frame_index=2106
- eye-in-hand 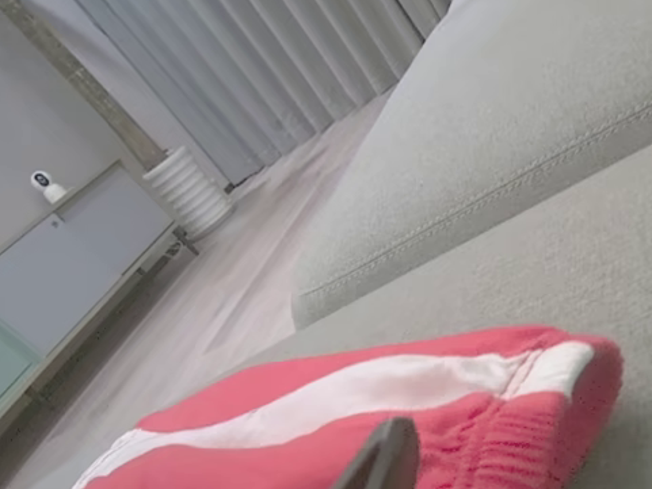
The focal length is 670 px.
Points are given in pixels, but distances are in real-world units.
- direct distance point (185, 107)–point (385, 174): 145.3 in.
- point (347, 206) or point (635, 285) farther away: Point (347, 206).
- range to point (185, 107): 165.6 in.
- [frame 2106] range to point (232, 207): 149.3 in.
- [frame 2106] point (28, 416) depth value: 98.0 in.
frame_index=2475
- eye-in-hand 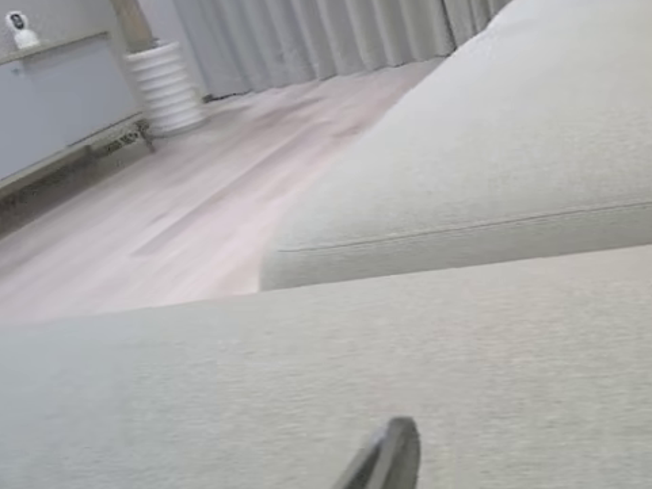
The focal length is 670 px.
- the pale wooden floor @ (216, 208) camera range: 86.0 in.
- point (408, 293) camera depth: 14.9 in.
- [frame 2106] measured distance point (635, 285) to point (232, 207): 143.2 in.
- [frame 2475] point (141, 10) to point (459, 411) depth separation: 135.2 in.
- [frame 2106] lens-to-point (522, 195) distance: 20.1 in.
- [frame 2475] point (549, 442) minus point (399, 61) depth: -141.9 in.
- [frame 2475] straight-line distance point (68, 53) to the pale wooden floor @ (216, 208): 47.9 in.
